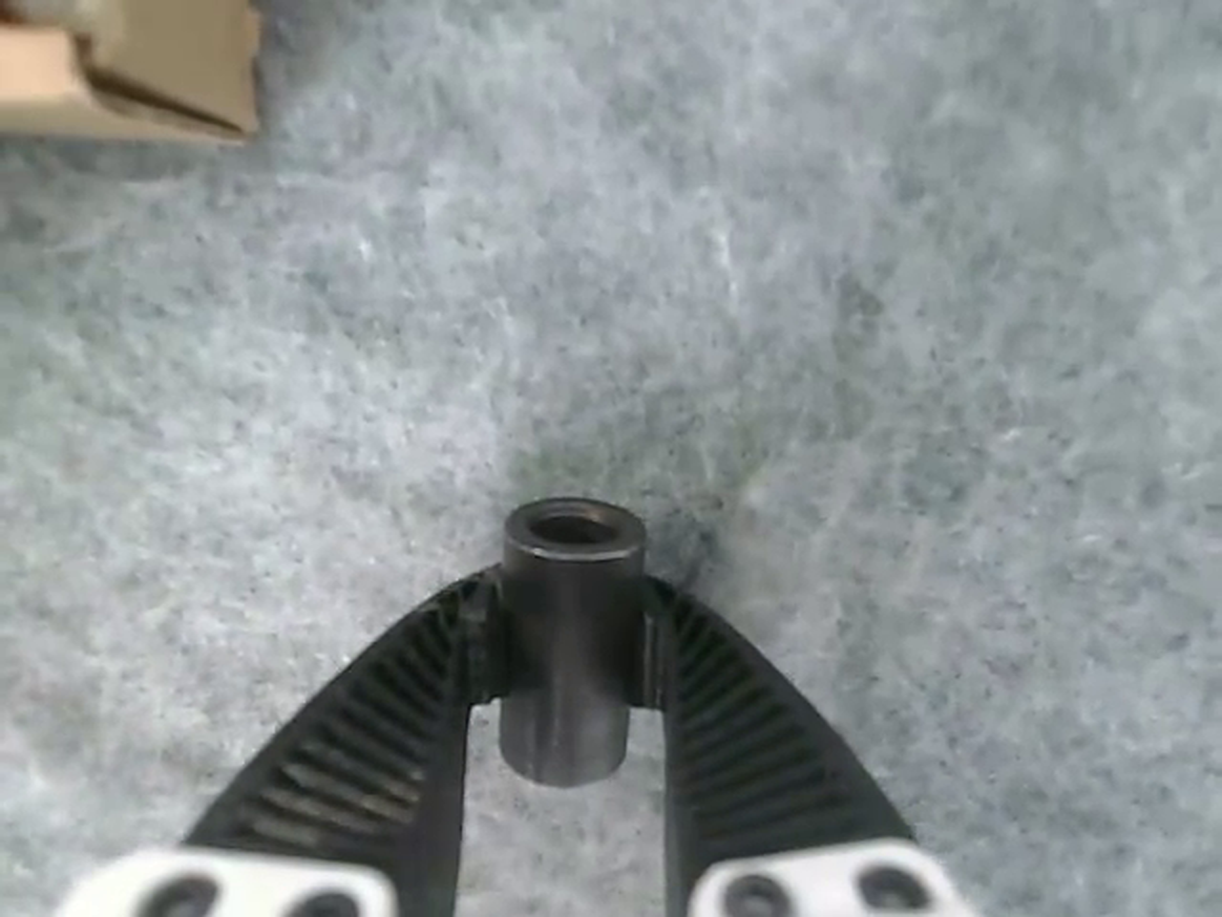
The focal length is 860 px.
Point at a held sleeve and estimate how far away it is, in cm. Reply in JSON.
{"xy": [568, 631], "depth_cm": 10.9}
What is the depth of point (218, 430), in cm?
12.0
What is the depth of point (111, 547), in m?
0.123
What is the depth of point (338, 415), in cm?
12.0
